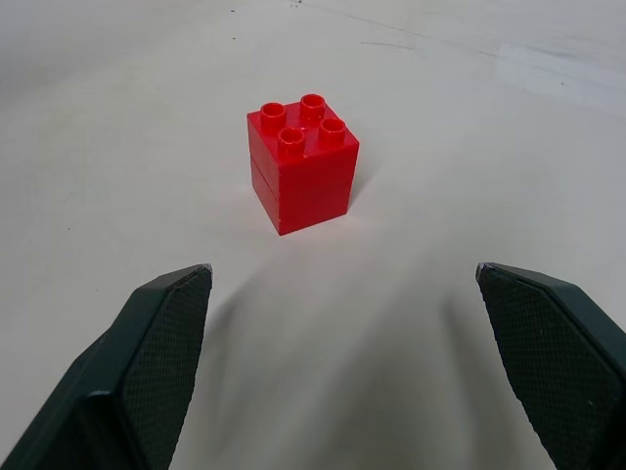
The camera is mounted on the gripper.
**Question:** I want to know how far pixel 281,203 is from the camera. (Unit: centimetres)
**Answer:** 12.8

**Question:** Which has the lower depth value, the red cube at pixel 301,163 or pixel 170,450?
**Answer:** pixel 170,450

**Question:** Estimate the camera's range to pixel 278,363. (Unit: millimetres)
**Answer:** 111

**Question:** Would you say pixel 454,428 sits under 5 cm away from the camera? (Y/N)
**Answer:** N

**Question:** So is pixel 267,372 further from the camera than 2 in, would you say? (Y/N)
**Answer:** Y

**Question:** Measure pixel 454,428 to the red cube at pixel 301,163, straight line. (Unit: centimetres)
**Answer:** 8.6

